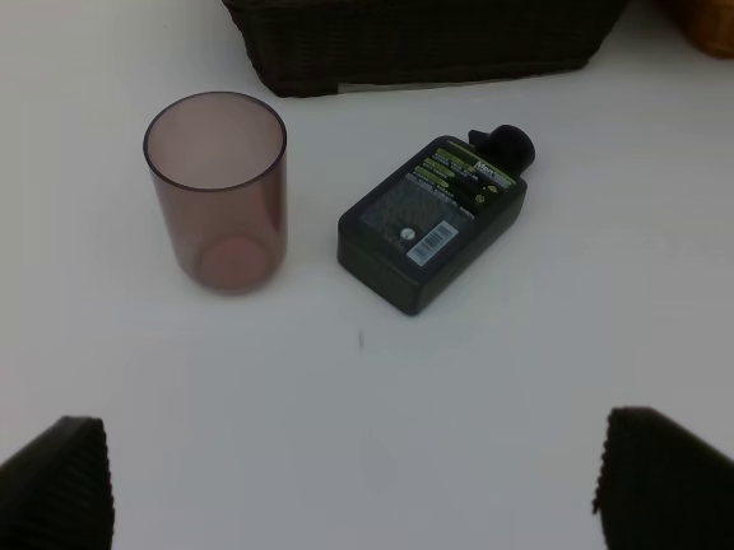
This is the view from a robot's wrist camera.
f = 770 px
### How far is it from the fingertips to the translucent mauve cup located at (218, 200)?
Something like 25.1 centimeters.

